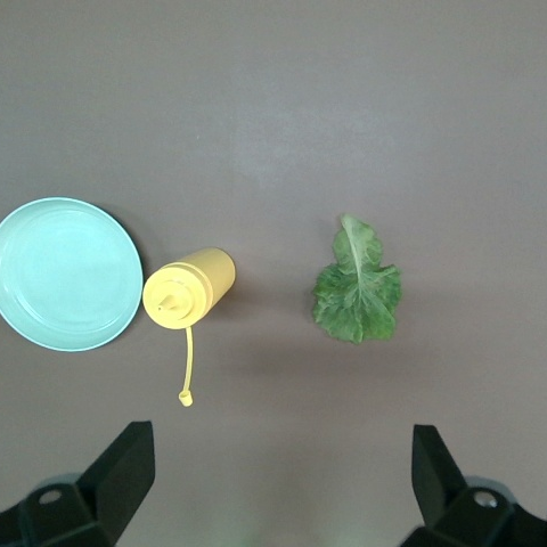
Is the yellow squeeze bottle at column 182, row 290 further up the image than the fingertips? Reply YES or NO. YES.
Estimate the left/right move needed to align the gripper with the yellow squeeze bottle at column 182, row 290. Estimate: 11.2 centimetres to the left.
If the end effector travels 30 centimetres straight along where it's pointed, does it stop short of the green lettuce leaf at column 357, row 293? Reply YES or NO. YES.
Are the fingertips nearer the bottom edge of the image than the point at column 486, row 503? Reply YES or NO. NO.
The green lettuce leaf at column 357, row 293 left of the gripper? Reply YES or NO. NO.
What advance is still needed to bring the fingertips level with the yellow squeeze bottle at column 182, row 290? 25.4 centimetres.
